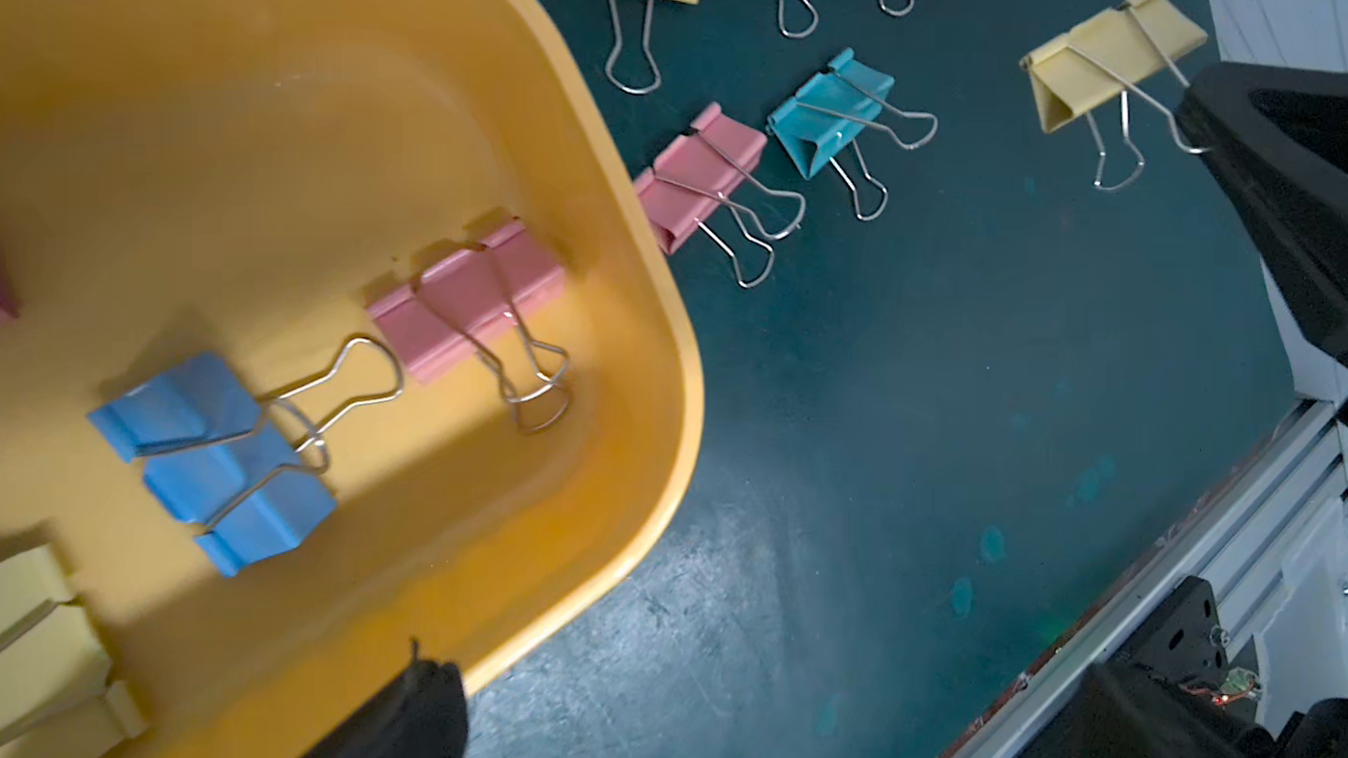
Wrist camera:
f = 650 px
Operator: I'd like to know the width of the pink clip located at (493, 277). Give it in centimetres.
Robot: around 2.7 cm
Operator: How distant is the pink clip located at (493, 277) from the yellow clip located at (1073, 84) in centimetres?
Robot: around 18.1 cm
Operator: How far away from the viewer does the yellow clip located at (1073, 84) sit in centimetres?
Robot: around 19.5 cm
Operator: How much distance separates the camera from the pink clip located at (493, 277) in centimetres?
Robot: around 19.2 cm
